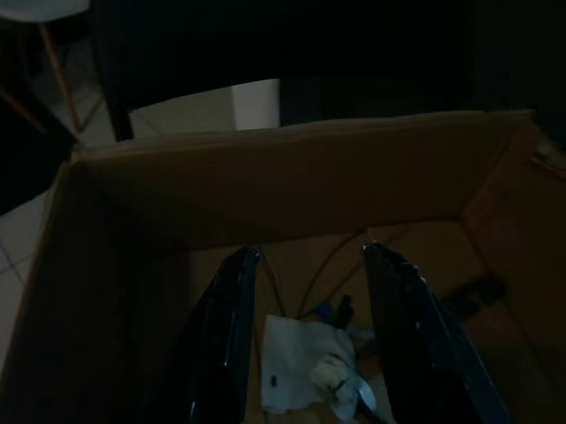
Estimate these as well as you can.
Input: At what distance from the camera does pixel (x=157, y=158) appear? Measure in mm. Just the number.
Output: 312
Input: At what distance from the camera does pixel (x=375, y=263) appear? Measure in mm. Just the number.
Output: 101
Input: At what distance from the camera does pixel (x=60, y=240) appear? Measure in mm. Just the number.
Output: 275
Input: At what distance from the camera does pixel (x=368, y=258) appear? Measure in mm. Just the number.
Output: 107
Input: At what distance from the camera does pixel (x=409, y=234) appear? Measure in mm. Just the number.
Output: 447
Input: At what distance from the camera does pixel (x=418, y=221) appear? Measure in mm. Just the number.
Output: 456
